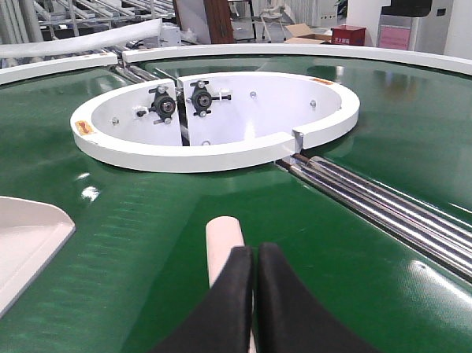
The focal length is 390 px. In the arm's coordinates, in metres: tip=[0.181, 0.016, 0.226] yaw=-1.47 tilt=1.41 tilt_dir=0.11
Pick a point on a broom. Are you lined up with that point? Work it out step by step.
Broom: pixel (222, 240)
Spot straight below the gripper: below the picture
Offset right in the picture ≈ -0.033 m
Offset up in the picture ≈ 0.230 m
Picture right, in the arm's axes = (cos(yaw), sin(yaw)) = (cos(-1.47), sin(-1.47)) = (0.101, -0.995)
Picture up, in the arm's axes = (-sin(yaw), cos(yaw)) = (0.995, 0.101)
Move = offset right × picture right + offset up × picture up = -0.033 × (0.101, -0.995) + 0.230 × (0.995, 0.101) = (0.226, 0.056) m
Goal = tip + move = (0.181, 0.016) + (0.226, 0.056) = (0.407, 0.072) m
Length of the move = √(0.226² + 0.056²) = 0.233 m
Lined up (within 0.02 m)? 0.233 ≥ 0.02, so no
